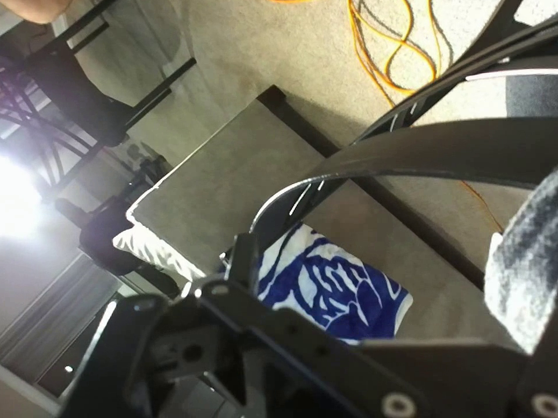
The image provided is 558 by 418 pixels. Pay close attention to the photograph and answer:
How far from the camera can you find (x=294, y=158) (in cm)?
166.6

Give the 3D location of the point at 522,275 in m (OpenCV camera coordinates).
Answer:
(0.078, 0.021, 0.134)

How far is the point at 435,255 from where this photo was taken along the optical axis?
1728mm

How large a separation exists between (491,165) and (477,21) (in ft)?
3.494

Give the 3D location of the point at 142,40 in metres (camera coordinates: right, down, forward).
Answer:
(-0.679, -0.845, 2.163)

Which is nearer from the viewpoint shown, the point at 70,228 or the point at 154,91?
the point at 154,91

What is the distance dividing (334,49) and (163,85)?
3.121ft

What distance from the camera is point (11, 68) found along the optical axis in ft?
6.335

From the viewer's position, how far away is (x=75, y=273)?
4.088m

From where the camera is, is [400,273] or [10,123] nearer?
[400,273]

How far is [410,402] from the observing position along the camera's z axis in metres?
0.069

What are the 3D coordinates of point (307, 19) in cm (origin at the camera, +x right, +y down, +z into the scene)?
(9.4, -61.8, 138.5)

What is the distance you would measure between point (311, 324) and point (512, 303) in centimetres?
8.5

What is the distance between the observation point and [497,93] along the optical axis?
3.761 ft

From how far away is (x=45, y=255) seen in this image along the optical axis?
400.0cm

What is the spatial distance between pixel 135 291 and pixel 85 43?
2.609m

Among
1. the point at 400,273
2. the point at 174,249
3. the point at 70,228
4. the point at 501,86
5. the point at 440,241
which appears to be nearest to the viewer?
the point at 501,86

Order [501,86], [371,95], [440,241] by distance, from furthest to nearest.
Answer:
[440,241] > [371,95] > [501,86]

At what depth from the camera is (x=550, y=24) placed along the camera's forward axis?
28.6 centimetres

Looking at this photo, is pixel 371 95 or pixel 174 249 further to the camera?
pixel 371 95

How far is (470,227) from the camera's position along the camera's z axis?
1655 mm

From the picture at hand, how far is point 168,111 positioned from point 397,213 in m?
1.603

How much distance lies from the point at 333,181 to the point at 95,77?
2.962 metres
